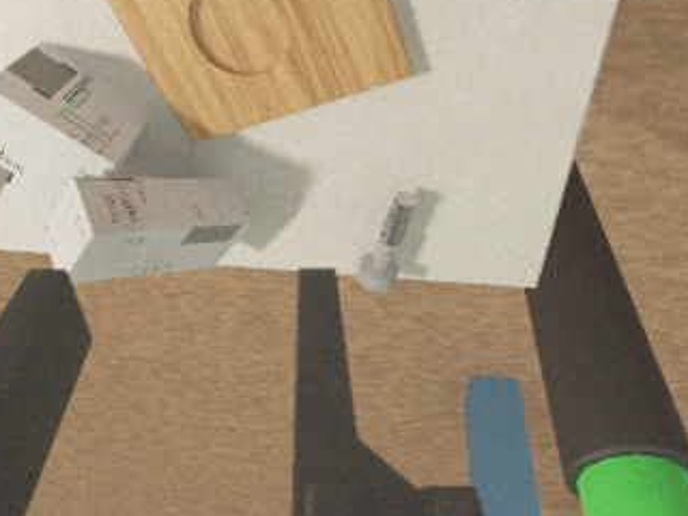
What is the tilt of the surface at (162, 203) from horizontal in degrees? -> 90°
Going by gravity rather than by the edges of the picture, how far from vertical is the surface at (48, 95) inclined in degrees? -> 0°
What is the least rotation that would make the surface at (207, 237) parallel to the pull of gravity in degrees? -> 47°
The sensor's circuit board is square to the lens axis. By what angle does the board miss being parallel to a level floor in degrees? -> 43°
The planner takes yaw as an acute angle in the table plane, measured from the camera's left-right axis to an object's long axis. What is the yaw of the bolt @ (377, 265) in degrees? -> 76°
